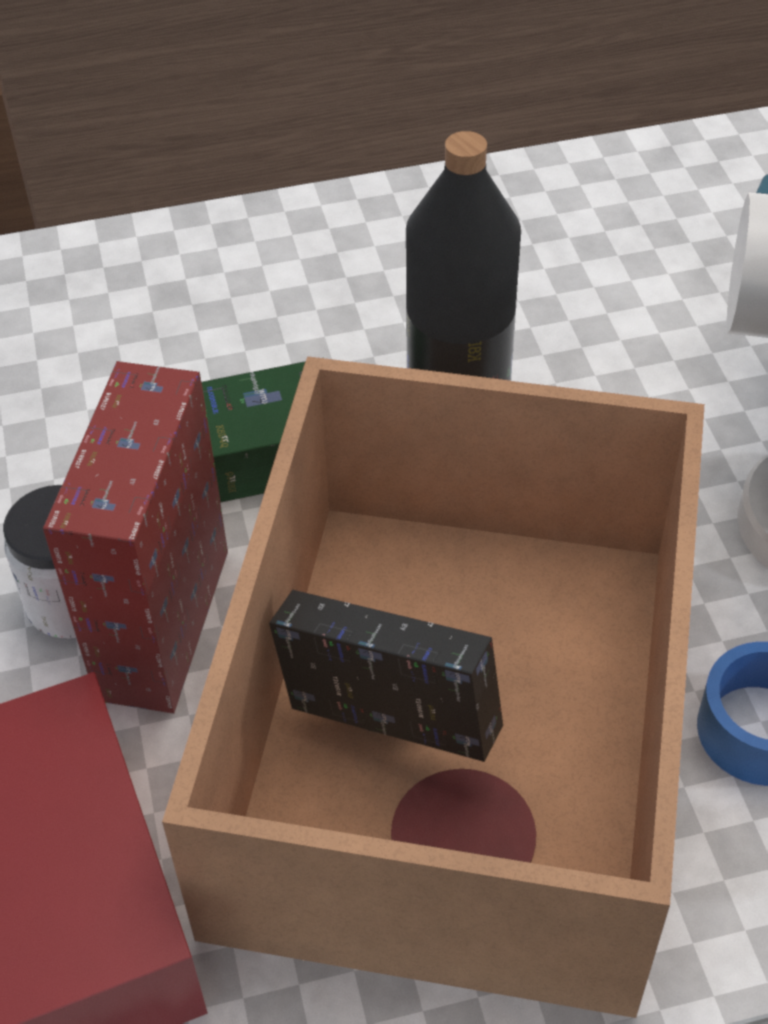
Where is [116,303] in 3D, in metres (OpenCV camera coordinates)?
(-0.257, -0.200, 1.429)

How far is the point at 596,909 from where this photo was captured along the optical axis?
868 millimetres

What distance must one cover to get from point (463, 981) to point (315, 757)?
203 mm

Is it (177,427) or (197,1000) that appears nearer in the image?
(197,1000)

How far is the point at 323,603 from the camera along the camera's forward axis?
103.9 cm

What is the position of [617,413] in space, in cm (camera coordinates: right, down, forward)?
(17.3, -7.3, 110.5)

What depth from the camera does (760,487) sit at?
4.010 ft

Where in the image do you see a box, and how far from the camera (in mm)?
(140, 534), 983 mm

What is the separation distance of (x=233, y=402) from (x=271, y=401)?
0.03 meters

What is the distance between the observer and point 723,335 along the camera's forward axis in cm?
138.7

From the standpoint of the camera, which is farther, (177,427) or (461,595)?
(461,595)

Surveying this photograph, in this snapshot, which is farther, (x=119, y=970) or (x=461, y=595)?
(x=461, y=595)

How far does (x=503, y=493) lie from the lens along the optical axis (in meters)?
1.20

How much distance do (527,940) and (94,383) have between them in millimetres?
683

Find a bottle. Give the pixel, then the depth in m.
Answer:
(462,269), 1.105 m

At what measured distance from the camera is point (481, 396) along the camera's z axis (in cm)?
111.7

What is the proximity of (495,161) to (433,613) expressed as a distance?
0.59 meters

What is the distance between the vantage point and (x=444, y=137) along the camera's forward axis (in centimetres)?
267.5

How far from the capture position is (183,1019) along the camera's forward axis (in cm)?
97.5
